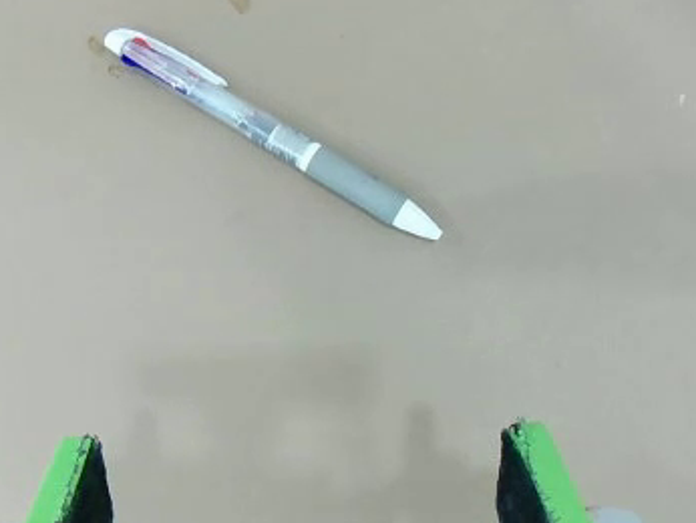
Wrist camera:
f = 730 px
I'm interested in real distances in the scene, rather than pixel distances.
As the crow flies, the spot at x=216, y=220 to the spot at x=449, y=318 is 0.09 m.
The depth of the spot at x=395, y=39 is 0.25 m.
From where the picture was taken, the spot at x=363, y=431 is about 0.24 m away.
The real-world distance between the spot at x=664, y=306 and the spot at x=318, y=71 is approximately 0.15 m.
